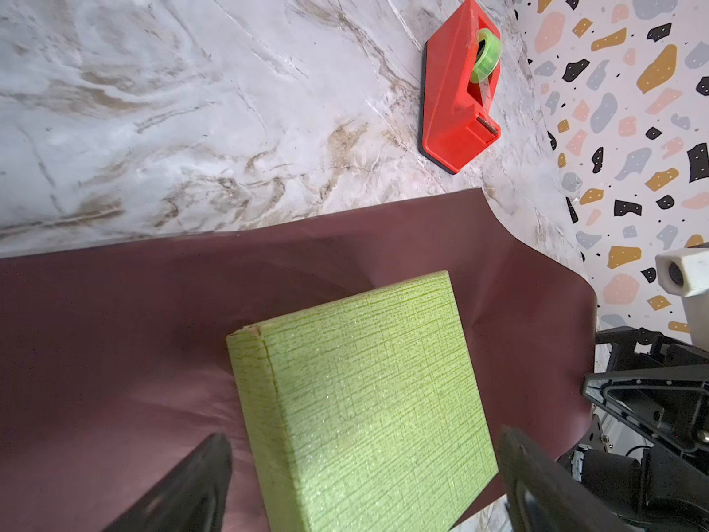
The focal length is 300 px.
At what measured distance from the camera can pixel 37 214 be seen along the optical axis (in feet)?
0.499

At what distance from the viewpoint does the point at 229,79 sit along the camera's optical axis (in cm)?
22.4

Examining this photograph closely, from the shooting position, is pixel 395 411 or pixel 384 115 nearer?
pixel 395 411

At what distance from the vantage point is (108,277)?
0.527ft

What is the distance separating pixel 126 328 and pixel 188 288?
0.034 meters

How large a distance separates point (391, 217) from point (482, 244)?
0.486ft

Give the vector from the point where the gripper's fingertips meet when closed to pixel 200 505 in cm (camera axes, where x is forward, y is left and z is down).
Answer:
(-1.4, 4.3, 0.4)

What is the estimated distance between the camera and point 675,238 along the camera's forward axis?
50.3 cm

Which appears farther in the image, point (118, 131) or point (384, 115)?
point (384, 115)

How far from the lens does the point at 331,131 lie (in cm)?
26.7

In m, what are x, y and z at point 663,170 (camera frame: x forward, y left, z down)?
(0.506, -0.540, -0.156)

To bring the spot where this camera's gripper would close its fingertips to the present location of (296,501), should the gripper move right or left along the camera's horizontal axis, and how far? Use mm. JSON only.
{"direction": "left", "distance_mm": 26}

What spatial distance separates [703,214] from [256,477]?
0.734m

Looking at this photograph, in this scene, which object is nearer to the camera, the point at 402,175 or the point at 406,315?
the point at 406,315

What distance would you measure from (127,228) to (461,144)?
0.962 feet

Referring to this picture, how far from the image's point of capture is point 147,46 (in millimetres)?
198

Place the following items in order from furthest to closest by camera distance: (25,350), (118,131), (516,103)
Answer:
1. (516,103)
2. (118,131)
3. (25,350)

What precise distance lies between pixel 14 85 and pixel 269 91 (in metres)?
0.136

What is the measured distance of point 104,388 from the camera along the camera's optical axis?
0.150 metres

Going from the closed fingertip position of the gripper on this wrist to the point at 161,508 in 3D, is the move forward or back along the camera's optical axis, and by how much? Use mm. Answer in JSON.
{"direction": "back", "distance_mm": 26}

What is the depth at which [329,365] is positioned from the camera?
136mm

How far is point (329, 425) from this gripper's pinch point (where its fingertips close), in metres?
0.043

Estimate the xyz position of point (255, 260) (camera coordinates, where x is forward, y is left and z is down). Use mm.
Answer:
(205, 66, -3)

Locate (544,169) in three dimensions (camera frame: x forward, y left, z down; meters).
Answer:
(0.526, -0.341, -0.159)

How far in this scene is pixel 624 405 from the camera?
212 millimetres

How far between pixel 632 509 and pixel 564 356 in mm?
205

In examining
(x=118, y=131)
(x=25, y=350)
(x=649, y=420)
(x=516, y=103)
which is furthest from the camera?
(x=516, y=103)
